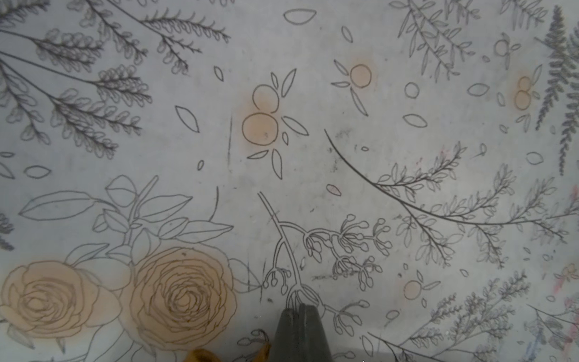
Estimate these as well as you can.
The estimated depth of the surface at (331, 245) from the camera is 3.8 inches.
The distance from the camera to the surface at (214, 222) is 3.5 inches.
The camera depth at the surface at (255, 275) is 3.7 inches.
In camera coordinates, the surface at (205, 177) has a depth of 3.3 inches.
The segment joining the surface at (503, 284) and the surface at (331, 245) has a length of 3.7 inches.
Looking at the surface at (30, 82) and the surface at (503, 284), the camera sits closer to the surface at (30, 82).
Measured from the camera, the surface at (460, 93) is 3.9 inches away.
